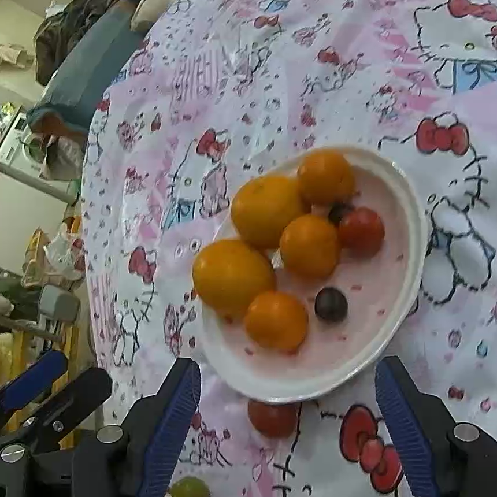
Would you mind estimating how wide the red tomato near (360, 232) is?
Around 0.030 meters, I'd say.

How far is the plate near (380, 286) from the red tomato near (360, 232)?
Just about 0.038 meters.

